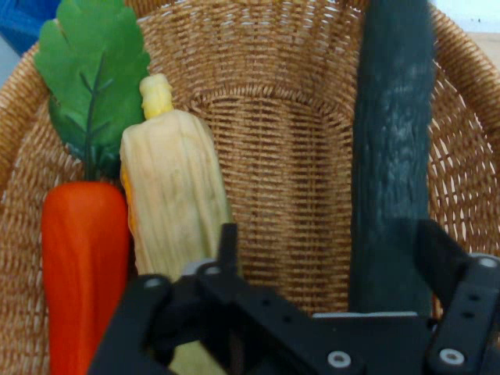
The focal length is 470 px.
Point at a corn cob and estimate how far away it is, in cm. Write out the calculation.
Position in the image: (171, 203)
Edges: (123, 184), (219, 168)
Apparent size = √((219 - 123)² + (184 - 168)²) = 97 px
Real size ≈ 5.0 cm
Depth = focal length · real size / apparent size = 470 · 5.0 / 97 = 24.2 cm
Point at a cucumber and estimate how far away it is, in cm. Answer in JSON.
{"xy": [390, 156], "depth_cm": 17.8}
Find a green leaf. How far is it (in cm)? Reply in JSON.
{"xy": [89, 77], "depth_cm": 24.2}
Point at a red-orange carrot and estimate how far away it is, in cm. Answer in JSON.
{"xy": [83, 266], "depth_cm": 23.4}
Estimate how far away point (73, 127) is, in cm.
25.2
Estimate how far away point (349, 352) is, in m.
0.10
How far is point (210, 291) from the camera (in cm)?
13.0
